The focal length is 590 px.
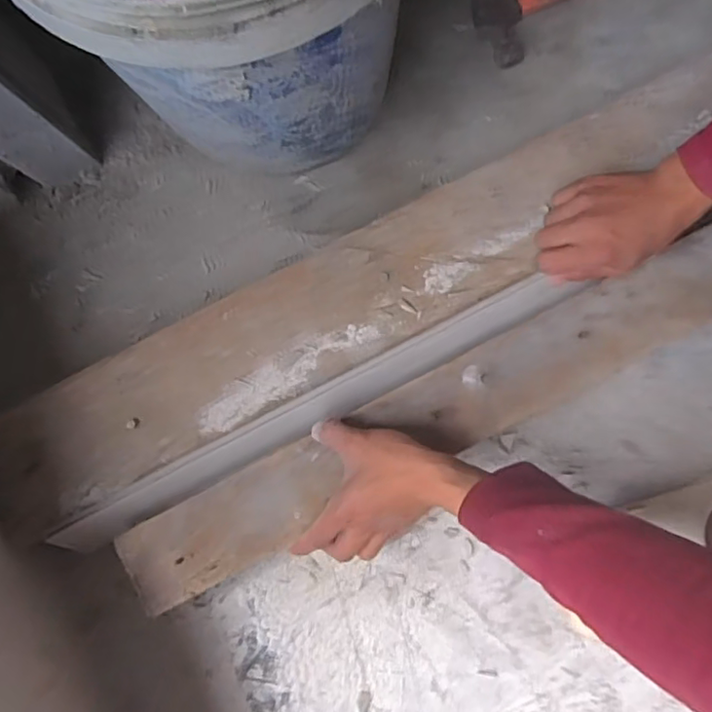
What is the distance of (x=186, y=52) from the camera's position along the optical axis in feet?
1.079

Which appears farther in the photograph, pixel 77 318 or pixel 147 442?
pixel 77 318

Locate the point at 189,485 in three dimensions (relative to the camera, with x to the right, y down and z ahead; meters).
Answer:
(-0.144, 0.110, 0.535)

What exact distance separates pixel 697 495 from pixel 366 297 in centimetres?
33.0

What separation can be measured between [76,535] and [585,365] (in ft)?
1.538

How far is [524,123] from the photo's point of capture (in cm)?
60.3

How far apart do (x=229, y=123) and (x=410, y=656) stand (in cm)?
48.9

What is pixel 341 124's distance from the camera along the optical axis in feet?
1.760

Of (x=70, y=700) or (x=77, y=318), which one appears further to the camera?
(x=77, y=318)

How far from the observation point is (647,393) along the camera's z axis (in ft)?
1.851

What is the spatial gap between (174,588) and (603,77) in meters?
0.657

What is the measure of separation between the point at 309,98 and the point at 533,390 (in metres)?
0.309

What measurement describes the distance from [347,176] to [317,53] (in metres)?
0.225

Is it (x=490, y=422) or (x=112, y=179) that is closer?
(x=490, y=422)

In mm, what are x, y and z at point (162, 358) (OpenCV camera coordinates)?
(-174, 0, 545)

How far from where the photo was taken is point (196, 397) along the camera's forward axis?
0.542 m

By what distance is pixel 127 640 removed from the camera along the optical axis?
573 millimetres

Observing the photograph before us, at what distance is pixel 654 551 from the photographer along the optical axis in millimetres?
353

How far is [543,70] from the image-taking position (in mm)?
605

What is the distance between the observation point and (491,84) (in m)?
0.615

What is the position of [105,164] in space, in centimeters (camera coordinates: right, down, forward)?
(-26.7, -20.7, 62.6)
